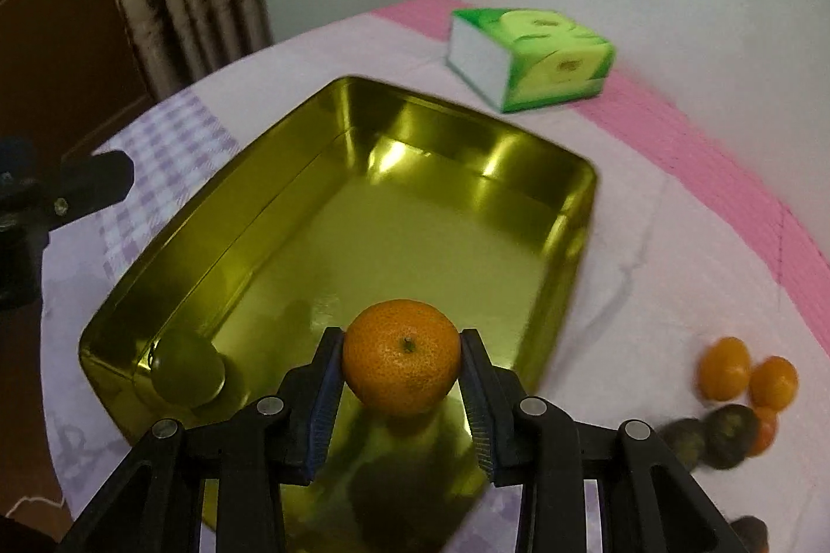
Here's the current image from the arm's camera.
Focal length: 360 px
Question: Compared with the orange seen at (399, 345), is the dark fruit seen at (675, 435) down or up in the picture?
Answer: Down

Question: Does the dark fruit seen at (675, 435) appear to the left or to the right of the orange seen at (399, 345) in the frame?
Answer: Right

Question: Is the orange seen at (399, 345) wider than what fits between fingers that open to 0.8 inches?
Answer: Yes

